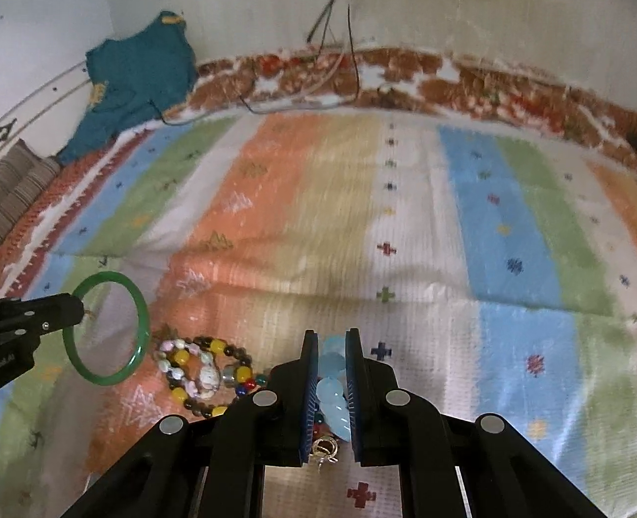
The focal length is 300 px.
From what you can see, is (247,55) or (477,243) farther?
(247,55)

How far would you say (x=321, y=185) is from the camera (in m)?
0.378

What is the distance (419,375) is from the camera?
0.211 metres

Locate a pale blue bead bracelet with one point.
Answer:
(329, 390)

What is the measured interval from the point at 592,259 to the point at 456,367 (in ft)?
0.839

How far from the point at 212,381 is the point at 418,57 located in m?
0.829

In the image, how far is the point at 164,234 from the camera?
343mm

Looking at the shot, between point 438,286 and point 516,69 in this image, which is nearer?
point 438,286

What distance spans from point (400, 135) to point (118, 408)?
20.51 inches

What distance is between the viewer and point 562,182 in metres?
0.369

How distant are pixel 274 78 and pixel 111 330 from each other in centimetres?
68.2

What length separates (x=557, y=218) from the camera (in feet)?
1.032

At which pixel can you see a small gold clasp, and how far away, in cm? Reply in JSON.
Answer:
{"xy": [324, 447], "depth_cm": 18.1}

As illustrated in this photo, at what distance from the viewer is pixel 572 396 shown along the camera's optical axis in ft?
0.566

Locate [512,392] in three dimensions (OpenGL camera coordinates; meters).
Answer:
(0.153, -0.106, -0.188)

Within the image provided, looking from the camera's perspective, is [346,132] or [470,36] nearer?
[346,132]

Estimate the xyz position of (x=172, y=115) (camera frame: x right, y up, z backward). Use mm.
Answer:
(-370, 359, -638)

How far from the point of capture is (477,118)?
1.687 ft

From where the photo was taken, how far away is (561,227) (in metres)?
0.303
